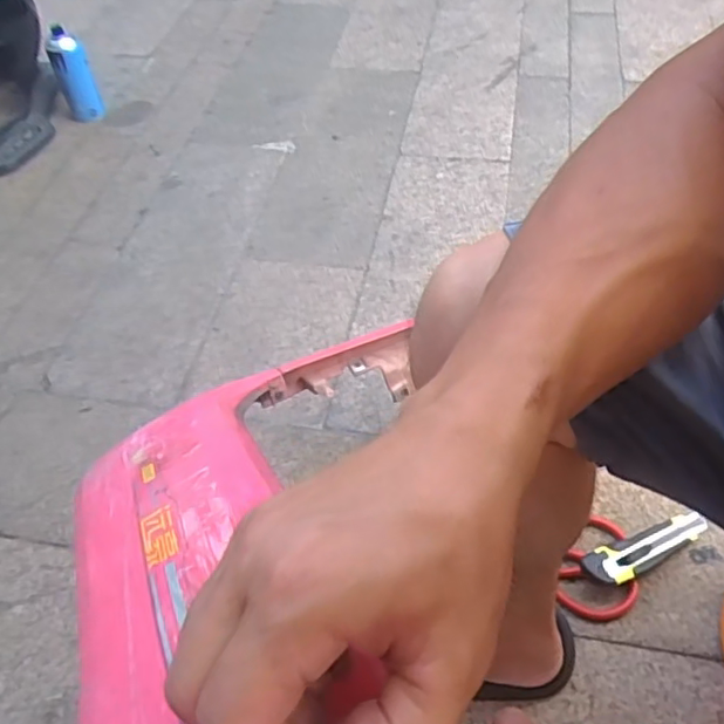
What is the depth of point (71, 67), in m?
1.190
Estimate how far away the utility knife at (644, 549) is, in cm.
70.1
